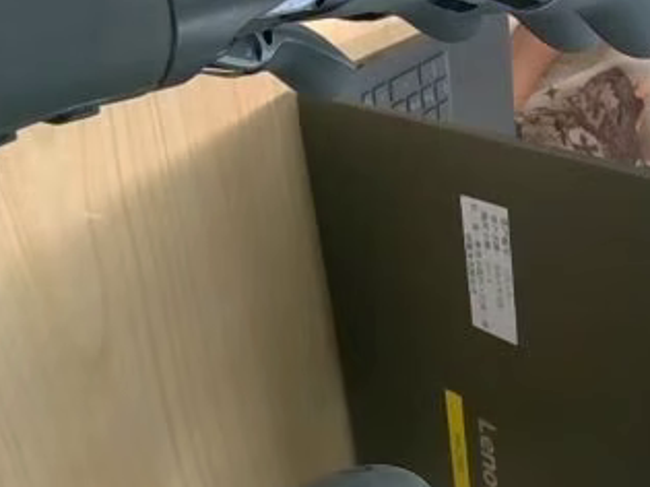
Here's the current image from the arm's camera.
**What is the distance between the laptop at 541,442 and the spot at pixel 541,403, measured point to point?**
approximately 2.2 centimetres

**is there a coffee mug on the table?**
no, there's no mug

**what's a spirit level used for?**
it's used to check whether a surface is perfectly horizontal or vertical.

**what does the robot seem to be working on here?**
probably opening or closing a laptop

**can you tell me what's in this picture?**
a dark lenovo laptop with a white label and a yellow sticker on its lid stands open on a light wooden surface, with grey gripper parts at the top and bottom edges.

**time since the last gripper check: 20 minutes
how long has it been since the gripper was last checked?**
it's been 20 minutes since the last gripper check.

